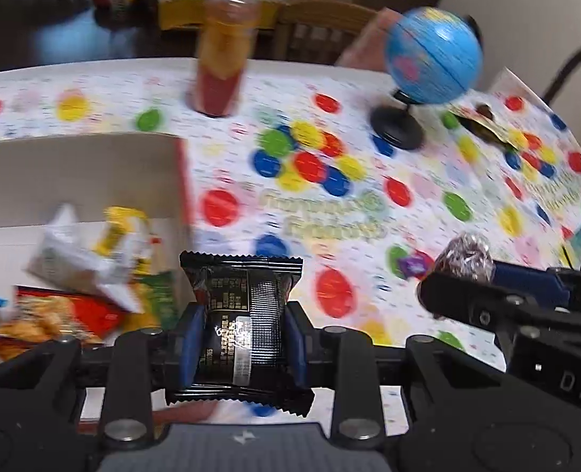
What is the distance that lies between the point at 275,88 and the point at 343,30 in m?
0.449

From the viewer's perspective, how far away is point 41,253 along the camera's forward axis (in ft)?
0.951

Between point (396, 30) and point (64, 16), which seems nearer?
point (396, 30)

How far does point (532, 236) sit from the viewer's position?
1.715ft

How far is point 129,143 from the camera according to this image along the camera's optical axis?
303mm

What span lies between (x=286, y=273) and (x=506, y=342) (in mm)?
85

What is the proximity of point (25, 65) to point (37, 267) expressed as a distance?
1.880 metres

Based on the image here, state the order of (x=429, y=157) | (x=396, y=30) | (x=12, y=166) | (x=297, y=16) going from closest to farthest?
(x=12, y=166)
(x=396, y=30)
(x=429, y=157)
(x=297, y=16)

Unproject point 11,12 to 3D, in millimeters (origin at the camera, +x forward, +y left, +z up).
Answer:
(1827, 1783, 1463)

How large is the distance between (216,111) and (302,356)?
44.5 cm

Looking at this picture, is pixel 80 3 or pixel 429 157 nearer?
pixel 429 157

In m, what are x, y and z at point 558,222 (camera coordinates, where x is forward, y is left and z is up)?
(0.592, -0.477, 0.017)

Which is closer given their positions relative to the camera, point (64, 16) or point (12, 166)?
point (12, 166)

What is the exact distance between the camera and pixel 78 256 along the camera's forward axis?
0.282m

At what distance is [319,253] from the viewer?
418 mm

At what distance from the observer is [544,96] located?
0.670m

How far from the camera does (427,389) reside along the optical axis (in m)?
0.077

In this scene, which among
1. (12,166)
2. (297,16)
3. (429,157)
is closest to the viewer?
(12,166)

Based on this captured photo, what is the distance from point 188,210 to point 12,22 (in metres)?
2.546

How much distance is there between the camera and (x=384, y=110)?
0.600 meters

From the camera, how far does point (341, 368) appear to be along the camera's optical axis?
8.6 cm

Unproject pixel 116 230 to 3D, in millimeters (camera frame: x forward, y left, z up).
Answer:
(327, 152, 4)

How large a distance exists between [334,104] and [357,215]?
0.725 ft
